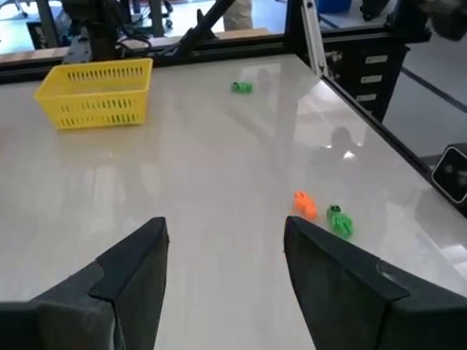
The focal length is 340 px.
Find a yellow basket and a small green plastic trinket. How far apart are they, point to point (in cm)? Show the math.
Yellow basket: at (111, 80), depth: about 53.4 cm
Small green plastic trinket: at (340, 223), depth: about 30.4 cm
Difference across the image: about 32.0 cm
Depth difference = 53.4 - 30.4 = 23.0 cm
Total distance = sqrt(difference across the image^2 + depth difference^2) = sqrt(32.0^2 + 23.0^2) = 39.4 cm
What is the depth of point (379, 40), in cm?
64.8
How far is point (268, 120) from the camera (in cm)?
47.6
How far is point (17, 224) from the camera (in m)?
0.337
